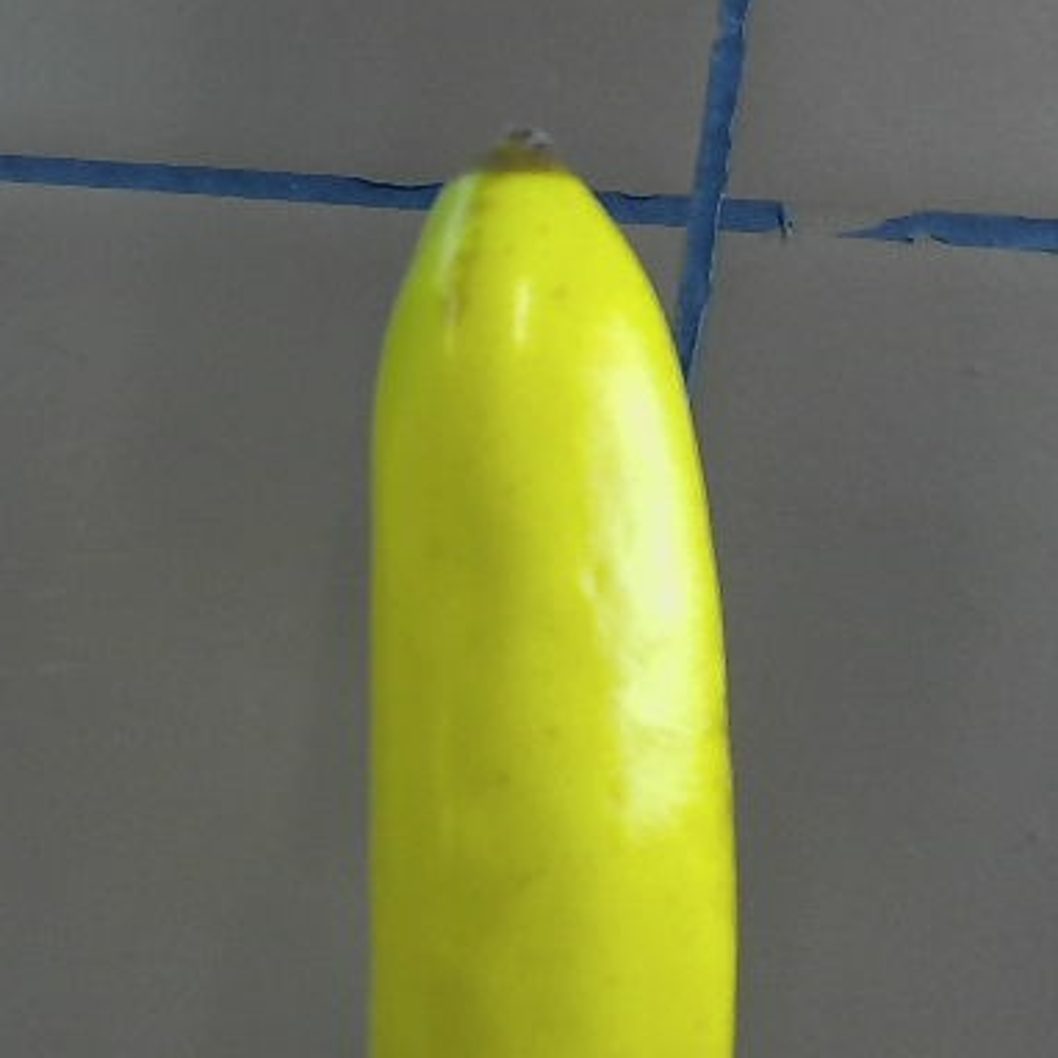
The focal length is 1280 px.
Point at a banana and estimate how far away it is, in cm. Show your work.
Location: (552, 815)
Edges: (371, 653), (720, 654)
Size in pixels = √((720 − 371)² + (654 − 653)²) = 349 px
Real size ≈ 3.7 cm
Distance = focal length × real size ÷ size in pixels = 1280 × 3.7 ÷ 349 = 13.6 cm
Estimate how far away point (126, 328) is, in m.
0.432
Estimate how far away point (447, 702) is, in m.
0.130
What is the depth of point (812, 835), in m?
0.349
